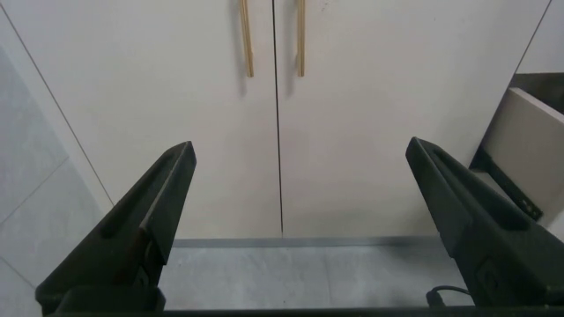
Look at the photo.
Query: Out of the point at (434, 97) and the point at (85, 192), which is closer in?
a. the point at (434, 97)
b. the point at (85, 192)
Result: a
Query: distance from camera to the point at (182, 290)?
a. 224.6cm
b. 131.9cm
c. 77.4cm
Result: c
Query: How far does the point at (384, 282) lie from the point of view of this shot?
a. 76.5cm
b. 20.5cm
c. 39.6cm
Result: a
Query: Note to self: check how much farther the point at (334, 296) is from the camera than the cabinet doors at (353, 105).
a. 5.9cm
b. 42.1cm
c. 11.4cm
d. 21.9cm
Result: d
Query: Measure the cabinet doors at (353, 105) to the point at (182, 290), straight line.
a. 65.6cm
b. 130.4cm
c. 259.2cm
Result: a
Query: distance camera the point at (160, 67)
a. 100.9cm
b. 214.1cm
c. 22.4cm
d. 47.5cm
Result: d
Query: what depth is the point at (500, 31) at
a. 44.4cm
b. 25.0cm
Result: a
Query: I'd like to know the distance between the point at (160, 67) and the point at (384, 282).
a. 157.7cm
b. 34.8cm
c. 74.1cm
d. 16.3cm
Result: c
